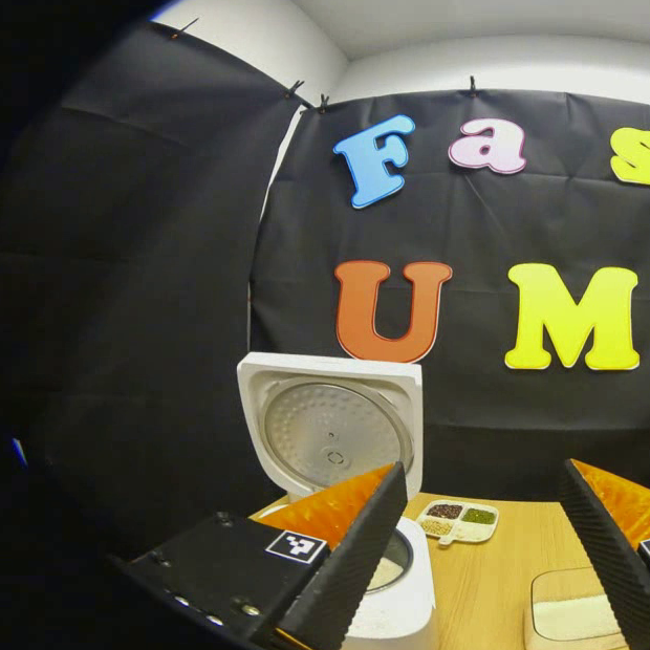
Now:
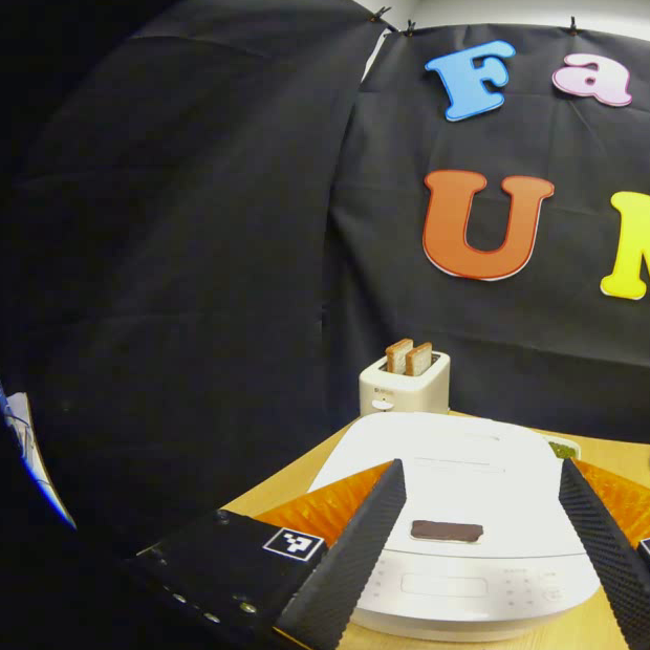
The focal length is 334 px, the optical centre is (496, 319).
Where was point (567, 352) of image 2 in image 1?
[481, 426]
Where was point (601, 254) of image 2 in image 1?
[502, 329]
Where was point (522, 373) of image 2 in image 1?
[441, 450]
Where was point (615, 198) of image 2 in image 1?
[513, 272]
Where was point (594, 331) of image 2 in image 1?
[505, 404]
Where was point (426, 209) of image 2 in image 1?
[337, 301]
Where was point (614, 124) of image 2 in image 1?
[509, 193]
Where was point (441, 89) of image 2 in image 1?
[348, 174]
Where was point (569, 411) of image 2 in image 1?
[490, 479]
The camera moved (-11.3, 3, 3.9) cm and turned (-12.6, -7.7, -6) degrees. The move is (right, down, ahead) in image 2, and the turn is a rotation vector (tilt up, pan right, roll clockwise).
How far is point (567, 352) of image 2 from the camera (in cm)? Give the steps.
Match in image 1: (481, 426)
Lens distortion: too large to triangulate
Estimated depth ≈ 73.7 cm
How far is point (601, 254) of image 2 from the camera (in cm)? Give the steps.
Match in image 1: (502, 329)
Lens distortion: too large to triangulate
Estimated depth ≈ 71.2 cm
